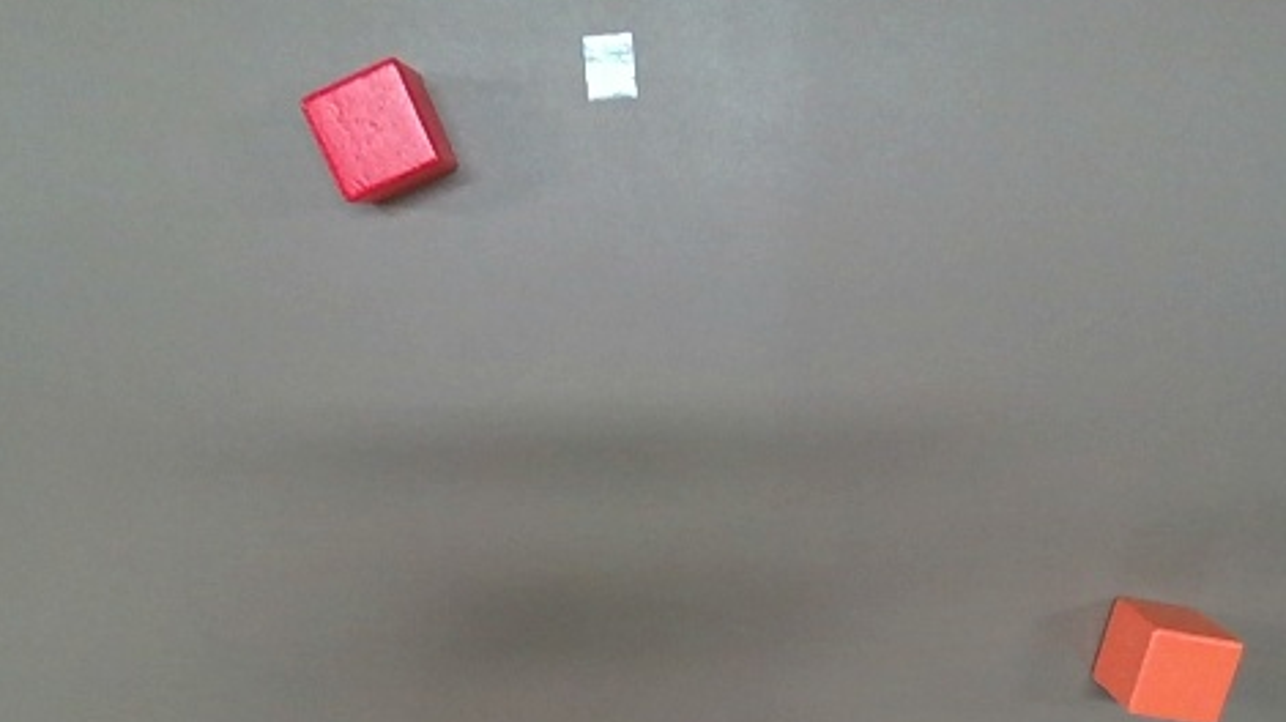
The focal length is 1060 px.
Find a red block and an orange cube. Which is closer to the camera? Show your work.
Red block: pixel (376, 121), depth ≈ 47.8 cm
Orange cube: pixel (1166, 660), depth ≈ 54.4 cm
Comparison: 47.8 < 54.4
Closer: red block
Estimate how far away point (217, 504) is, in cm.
57.0
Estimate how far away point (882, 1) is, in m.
0.511
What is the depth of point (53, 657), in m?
0.591
